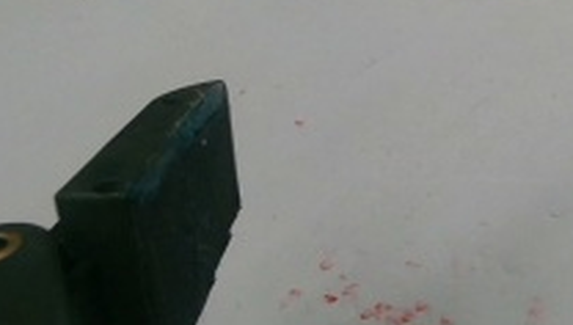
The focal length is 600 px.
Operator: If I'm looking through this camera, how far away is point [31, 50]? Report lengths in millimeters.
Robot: 308 millimeters
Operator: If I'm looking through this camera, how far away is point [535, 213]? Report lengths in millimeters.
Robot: 178 millimeters
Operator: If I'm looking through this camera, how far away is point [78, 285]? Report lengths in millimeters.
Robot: 78 millimeters
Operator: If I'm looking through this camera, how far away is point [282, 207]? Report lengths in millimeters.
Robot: 210 millimeters
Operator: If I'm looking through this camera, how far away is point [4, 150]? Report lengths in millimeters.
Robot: 271 millimeters
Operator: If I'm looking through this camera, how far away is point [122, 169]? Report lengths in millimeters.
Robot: 83 millimeters
